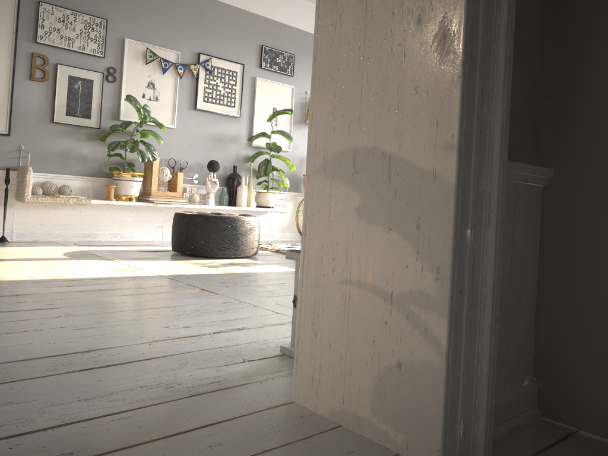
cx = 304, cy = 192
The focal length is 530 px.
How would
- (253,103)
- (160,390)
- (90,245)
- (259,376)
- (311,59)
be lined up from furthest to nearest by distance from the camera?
(311,59)
(253,103)
(90,245)
(259,376)
(160,390)

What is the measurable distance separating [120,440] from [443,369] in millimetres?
630

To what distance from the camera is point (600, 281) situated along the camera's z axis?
1.18 metres

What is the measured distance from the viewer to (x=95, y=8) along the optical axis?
4872 millimetres

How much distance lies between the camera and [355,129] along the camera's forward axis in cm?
116

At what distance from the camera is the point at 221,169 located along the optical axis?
5.81 metres

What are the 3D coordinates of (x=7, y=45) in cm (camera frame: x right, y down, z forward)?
(-247, -122, 438)

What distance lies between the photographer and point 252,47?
19.8 feet

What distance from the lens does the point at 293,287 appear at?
294 cm

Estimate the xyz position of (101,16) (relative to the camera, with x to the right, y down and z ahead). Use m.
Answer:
(-1.89, -1.64, 4.91)

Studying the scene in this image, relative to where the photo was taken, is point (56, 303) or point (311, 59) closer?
point (56, 303)

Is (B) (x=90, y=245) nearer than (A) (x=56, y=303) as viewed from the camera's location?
No

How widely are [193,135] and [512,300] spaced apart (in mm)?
4751

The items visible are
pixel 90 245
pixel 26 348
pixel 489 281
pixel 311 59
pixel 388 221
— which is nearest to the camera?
pixel 489 281

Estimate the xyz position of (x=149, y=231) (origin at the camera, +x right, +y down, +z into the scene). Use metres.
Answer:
(-1.55, 0.40, 5.28)

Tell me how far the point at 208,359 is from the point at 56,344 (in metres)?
0.48

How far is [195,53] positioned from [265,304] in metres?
3.86

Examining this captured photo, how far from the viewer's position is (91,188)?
16.0 ft

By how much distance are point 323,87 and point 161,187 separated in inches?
172

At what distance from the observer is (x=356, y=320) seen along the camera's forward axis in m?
1.13

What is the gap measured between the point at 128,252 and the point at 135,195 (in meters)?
0.86

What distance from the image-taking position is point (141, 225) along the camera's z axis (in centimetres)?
522

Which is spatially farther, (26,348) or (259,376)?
(26,348)
